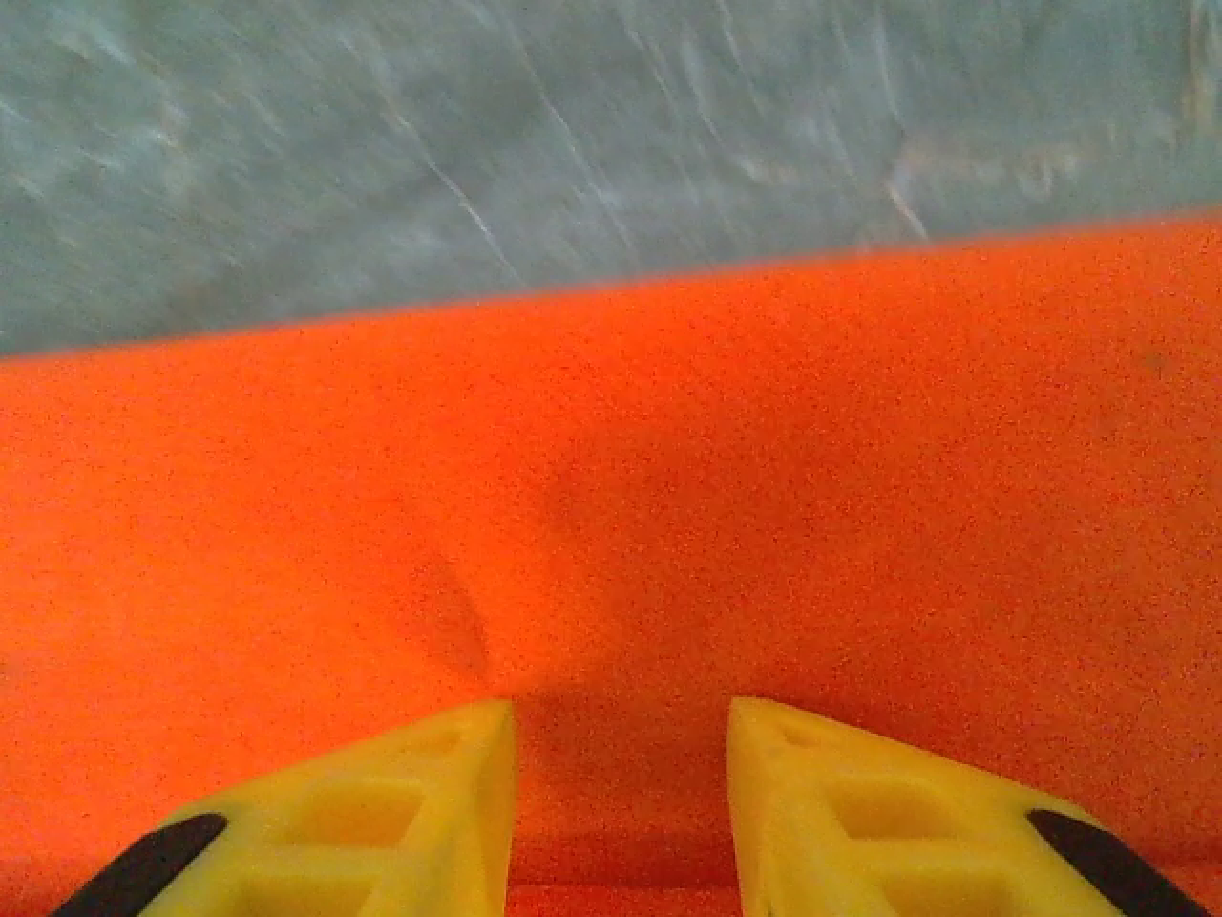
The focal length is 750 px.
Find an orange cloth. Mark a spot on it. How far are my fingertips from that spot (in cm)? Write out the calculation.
Where the fingertips would meet: at (621, 733), depth ≈ 9.3 cm
Orange cloth: at (898, 495), depth ≈ 9.1 cm
Forward = object depth − fingertip depth = 9.1 − 9.3 = -0.2 cm
Right of the fingertips ≈ 3.4 cm
Down from the fingertips ≈ -3.0 cm
Straight-line distance = √(forward² + right² + down²) = √((-0.2)² + 3.4² + (-3.0)²) = 4.5 cm
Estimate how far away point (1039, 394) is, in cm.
8.6
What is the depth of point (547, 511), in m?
0.104
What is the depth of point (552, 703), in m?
0.107
